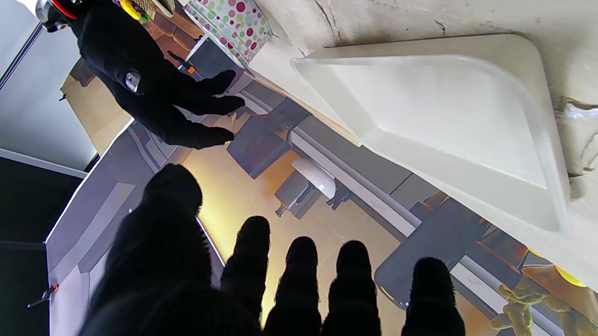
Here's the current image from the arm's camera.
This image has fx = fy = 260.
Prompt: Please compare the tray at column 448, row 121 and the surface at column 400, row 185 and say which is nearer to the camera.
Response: The tray at column 448, row 121.

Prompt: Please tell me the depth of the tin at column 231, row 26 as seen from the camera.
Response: Around 39.8 cm.

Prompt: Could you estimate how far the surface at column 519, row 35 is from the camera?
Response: Around 14.8 cm.

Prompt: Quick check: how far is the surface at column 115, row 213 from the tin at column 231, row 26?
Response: Around 85.5 cm.

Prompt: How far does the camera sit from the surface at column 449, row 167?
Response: Around 32.6 cm.

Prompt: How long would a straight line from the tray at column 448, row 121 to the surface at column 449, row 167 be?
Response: Around 7.8 cm.

